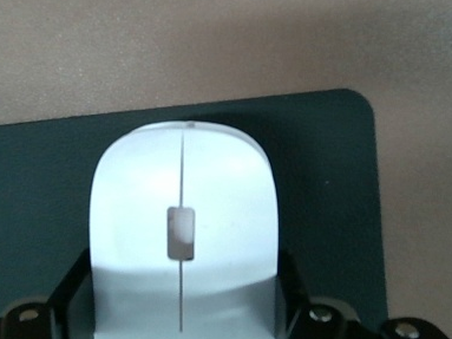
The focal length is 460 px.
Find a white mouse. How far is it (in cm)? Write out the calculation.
Location: (183, 195)
Edge pixels: (91, 257), (276, 257)
Span in pixels = 276 - 91 = 185 px
Actual span: about 5.4 cm
Depth = focal length * actual span / span in pixels = 460 * 5.4 / 185 = 13.4 cm
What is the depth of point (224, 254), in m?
0.131
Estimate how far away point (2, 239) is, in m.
0.178
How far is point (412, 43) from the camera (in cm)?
15.9
